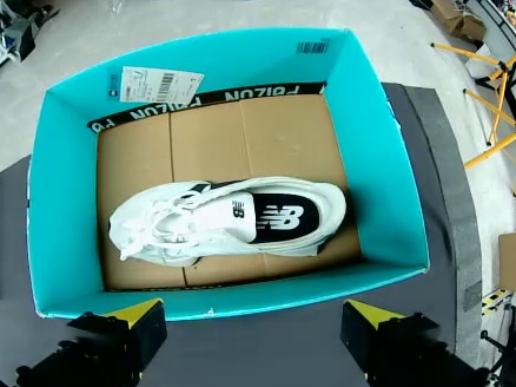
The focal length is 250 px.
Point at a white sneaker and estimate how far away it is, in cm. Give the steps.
Position in the image: (172, 223)
Endpoints: (224, 183), (229, 254)
Size in pixels = sqrt((229 - 224)^2 + (254 - 183)^2) = 71 px
Real size ≈ 7.3 cm
Distance = focal length * real size / size in pixels = 250 * 7.3 / 71 = 25.7 cm
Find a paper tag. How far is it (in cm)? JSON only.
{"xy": [144, 85], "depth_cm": 27.8}
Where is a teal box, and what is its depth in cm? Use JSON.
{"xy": [272, 56], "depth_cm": 26.7}
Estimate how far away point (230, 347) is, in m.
0.319
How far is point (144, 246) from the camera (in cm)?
24.0
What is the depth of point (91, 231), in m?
0.316
